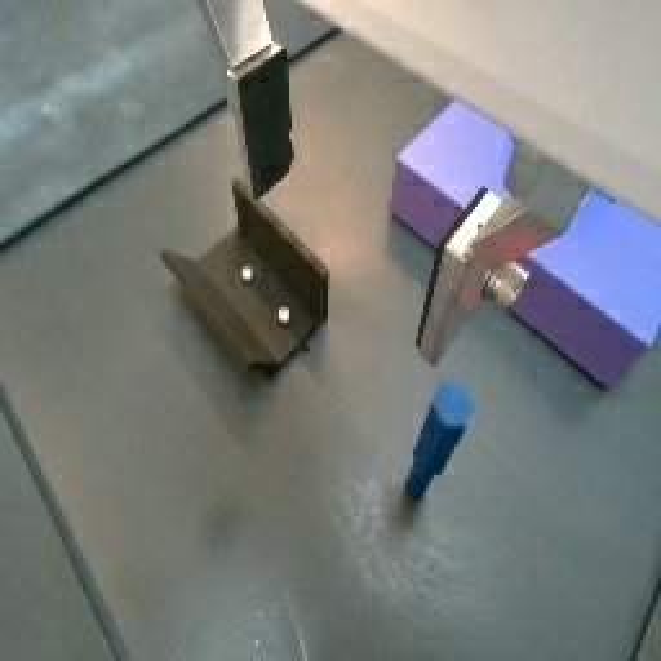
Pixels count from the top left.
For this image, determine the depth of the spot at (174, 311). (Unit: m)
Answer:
I'd estimate 0.36 meters.
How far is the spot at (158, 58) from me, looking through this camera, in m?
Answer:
Approximately 0.46 meters.
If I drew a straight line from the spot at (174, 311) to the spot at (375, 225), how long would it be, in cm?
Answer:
About 21 centimeters apart.
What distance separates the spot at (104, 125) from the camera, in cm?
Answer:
Estimated at 44 centimeters.
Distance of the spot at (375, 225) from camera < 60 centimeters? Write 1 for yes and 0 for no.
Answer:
1
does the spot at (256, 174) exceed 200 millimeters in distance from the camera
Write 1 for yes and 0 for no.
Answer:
0
